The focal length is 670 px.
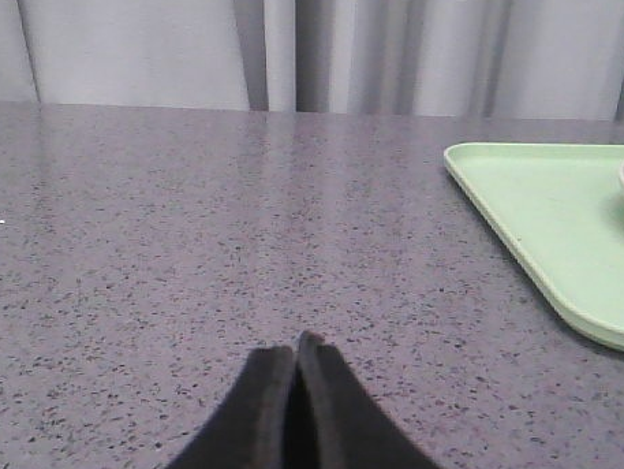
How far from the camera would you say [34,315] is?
0.28 meters

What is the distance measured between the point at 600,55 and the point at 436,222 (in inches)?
13.19

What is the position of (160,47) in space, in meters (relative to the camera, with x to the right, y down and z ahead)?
(-0.137, -0.169, 0.602)

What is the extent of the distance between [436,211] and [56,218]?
0.738 ft

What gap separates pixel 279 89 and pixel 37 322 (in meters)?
0.39

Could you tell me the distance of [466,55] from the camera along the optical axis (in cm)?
62.3

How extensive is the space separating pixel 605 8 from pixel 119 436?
572 millimetres

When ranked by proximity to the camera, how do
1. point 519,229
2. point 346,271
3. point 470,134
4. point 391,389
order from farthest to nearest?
1. point 470,134
2. point 519,229
3. point 346,271
4. point 391,389

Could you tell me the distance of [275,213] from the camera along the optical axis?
399mm

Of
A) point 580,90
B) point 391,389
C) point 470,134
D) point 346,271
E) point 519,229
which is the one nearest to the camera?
point 391,389

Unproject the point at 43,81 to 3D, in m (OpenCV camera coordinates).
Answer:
(-0.247, -0.141, 0.613)

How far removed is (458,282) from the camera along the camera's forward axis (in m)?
0.33

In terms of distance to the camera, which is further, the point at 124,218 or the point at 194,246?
the point at 124,218

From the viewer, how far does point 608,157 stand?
51.0cm

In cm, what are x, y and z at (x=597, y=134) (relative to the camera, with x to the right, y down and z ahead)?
(25.0, -8.8, 59.9)

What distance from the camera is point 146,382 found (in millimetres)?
246

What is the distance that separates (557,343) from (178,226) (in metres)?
0.21

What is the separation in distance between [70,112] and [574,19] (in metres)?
0.46

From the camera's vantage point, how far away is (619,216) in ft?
1.35

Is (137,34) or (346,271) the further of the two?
(137,34)

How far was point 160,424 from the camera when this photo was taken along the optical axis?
22.6 cm

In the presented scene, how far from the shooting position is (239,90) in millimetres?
621

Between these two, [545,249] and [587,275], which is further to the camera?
[545,249]
